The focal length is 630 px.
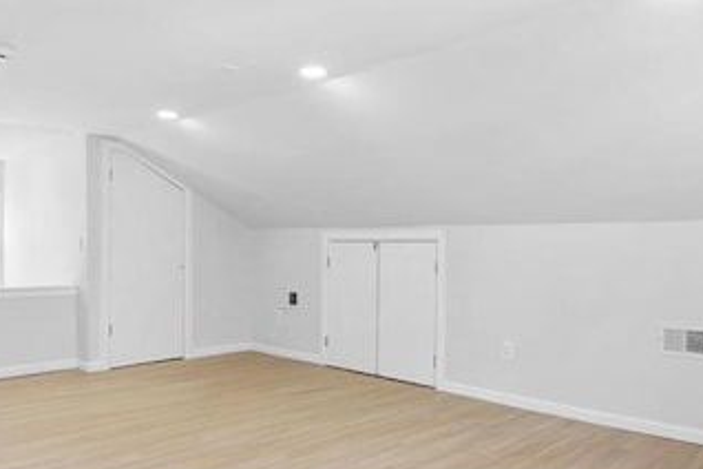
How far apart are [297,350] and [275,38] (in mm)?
4111

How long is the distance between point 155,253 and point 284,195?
5.06ft

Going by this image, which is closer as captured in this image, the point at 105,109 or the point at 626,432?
the point at 626,432

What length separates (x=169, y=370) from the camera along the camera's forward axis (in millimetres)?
6062

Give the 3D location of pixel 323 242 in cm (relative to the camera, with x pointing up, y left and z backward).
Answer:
(-9, 28, -642)

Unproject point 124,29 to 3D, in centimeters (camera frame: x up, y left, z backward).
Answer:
(100, 112, -315)

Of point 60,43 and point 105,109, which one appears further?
point 105,109

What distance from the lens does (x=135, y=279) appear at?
20.6 ft

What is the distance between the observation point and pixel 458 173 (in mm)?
4429

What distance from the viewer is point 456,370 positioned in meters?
5.15

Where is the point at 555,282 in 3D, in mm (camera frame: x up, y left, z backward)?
(-351, -1478, -4581)

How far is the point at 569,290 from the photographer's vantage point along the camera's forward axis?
451cm

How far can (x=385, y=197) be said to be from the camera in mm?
5205

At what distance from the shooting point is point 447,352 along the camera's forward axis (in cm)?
522

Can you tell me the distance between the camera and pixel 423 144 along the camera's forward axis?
427 cm

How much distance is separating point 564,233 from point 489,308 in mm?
841

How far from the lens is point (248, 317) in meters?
7.28

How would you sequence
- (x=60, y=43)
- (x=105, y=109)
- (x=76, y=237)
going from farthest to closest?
(x=76, y=237) → (x=105, y=109) → (x=60, y=43)

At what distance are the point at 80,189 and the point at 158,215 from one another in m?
0.77

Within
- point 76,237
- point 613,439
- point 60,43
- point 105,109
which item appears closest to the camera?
point 60,43

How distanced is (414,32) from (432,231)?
2.48 metres

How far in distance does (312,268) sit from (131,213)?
1.89 m

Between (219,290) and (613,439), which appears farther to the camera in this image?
(219,290)
